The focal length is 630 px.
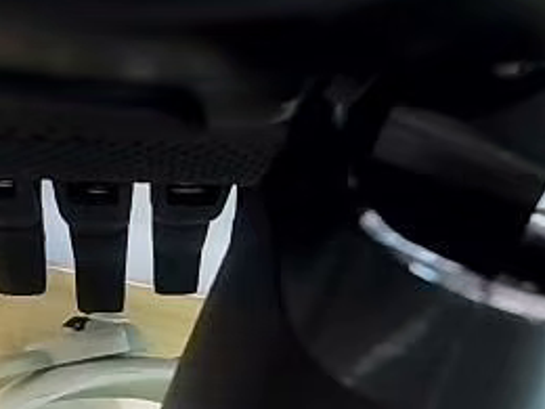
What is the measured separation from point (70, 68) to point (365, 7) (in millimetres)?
24

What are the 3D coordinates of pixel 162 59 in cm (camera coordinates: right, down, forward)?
(-0.9, -1.2, 5.4)

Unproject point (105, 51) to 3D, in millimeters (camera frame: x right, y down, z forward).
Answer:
(-14, -12, 52)

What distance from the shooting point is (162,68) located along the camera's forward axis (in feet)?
0.178

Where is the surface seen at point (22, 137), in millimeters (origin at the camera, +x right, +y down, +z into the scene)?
(-26, -7, 63)

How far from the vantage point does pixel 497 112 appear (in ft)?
0.209

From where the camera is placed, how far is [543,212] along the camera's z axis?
2.81 inches

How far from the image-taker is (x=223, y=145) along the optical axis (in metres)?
0.066

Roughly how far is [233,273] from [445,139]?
0.079 ft

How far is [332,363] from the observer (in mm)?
58

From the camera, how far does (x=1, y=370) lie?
24.4cm

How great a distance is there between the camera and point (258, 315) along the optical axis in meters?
0.063

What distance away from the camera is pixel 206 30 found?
0.052 meters

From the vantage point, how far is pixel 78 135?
64mm
